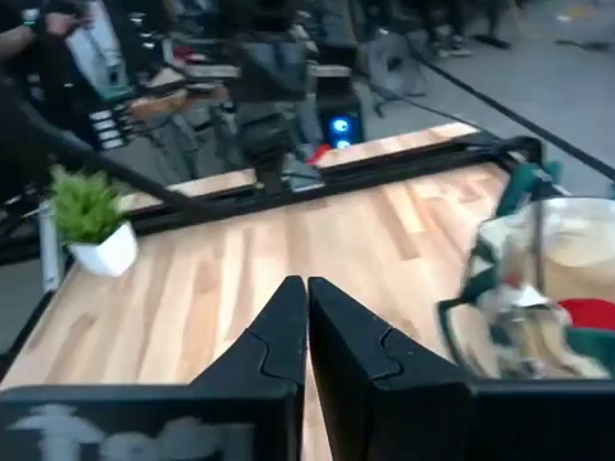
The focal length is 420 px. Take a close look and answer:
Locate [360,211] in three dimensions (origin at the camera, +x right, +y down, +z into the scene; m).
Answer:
(0.081, -0.029, 0.656)

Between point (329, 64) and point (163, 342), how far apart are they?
0.373 m

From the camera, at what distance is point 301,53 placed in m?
0.403

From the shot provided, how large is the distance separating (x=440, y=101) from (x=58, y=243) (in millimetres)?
3171

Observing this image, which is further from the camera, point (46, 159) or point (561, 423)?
point (46, 159)

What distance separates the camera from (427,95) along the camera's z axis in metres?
3.446

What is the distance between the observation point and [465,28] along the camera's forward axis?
4.545 meters

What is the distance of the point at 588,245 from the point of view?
0.357 metres

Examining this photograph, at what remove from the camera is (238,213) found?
2.350ft

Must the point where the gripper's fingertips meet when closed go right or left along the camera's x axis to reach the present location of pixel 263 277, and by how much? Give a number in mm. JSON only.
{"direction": "left", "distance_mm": 62}

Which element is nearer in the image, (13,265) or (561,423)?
(561,423)

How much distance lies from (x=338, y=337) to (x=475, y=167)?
2.283 feet

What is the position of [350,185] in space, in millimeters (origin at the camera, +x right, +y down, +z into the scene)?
(71, -77, 713)

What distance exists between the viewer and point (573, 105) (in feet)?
9.088

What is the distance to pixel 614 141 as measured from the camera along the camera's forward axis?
2318mm

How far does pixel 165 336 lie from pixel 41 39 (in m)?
1.679

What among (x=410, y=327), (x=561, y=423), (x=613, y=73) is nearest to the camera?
(x=561, y=423)

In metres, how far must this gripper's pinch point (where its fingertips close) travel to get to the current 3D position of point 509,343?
0.216

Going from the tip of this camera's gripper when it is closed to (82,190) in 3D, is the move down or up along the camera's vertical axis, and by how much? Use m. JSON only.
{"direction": "up", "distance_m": 0.076}

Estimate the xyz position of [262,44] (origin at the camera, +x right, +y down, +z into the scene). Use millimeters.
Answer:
(-44, -178, 393)

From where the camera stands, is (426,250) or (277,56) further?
(426,250)

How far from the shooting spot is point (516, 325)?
27.4 centimetres

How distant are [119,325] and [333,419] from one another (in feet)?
1.709

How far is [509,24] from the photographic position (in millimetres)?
4590

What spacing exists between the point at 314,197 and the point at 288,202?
4.5cm

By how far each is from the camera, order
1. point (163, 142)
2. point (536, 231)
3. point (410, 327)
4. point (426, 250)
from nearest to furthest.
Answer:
point (536, 231), point (410, 327), point (426, 250), point (163, 142)

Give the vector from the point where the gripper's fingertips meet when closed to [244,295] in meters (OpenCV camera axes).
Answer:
(-0.085, 0.067, 0.431)
